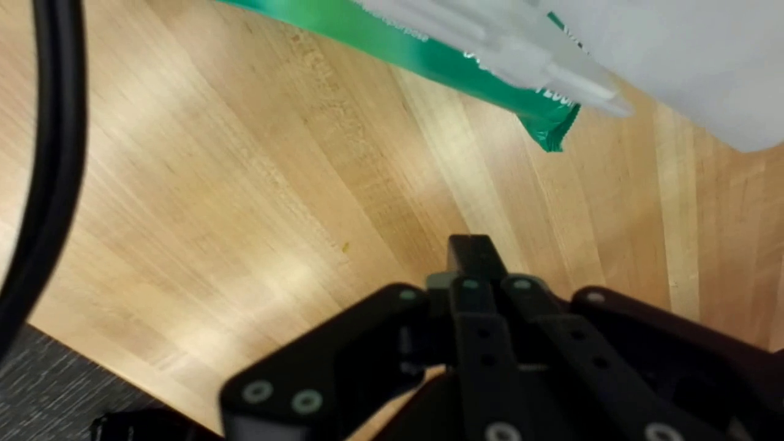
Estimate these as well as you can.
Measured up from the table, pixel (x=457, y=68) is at 5.4 cm.
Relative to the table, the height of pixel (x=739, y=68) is 13.3 cm.
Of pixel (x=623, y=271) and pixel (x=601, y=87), pixel (x=623, y=271) is lower.
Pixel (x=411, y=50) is 5.3 cm above the table.
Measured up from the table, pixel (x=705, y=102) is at 12.9 cm.
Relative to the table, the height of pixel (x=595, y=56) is 11.2 cm.
